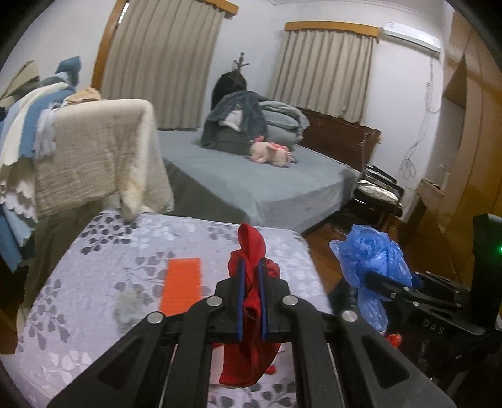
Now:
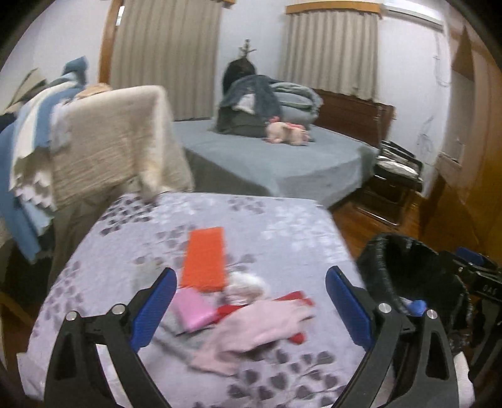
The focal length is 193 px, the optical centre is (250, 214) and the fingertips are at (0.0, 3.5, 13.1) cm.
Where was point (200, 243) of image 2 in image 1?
[178, 274]
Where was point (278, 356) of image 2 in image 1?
[251, 385]
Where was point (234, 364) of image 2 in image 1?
[211, 392]
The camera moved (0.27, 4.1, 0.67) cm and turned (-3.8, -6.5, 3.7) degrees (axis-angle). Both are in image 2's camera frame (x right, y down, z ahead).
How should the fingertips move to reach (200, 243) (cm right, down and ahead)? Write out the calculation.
In image 1: (178, 274)
Lens distortion: too large to triangulate
Estimated depth: about 32.3 cm
Right of the camera: about -8.6 cm
Down from the camera: about 5.1 cm
From the fingertips = (right, down, depth) - fingertips = (-8.6, 5.1, 32.3) - (0.0, 3.5, 13.1) = (-8.6, 1.6, 19.2) cm
Would the fingertips close on that exact spot? no
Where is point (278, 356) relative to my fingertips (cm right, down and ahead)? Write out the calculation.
In image 1: (251, 385)
Lens distortion: too large to triangulate
Estimated depth: about 18.8 cm
Right of the camera: about 3.4 cm
Down from the camera: about 17.5 cm
From the fingertips = (right, down, depth) - fingertips = (3.4, 17.5, 18.8) - (0.0, 3.5, 13.1) = (3.4, 14.0, 5.7) cm
Would the fingertips close on that exact spot? no
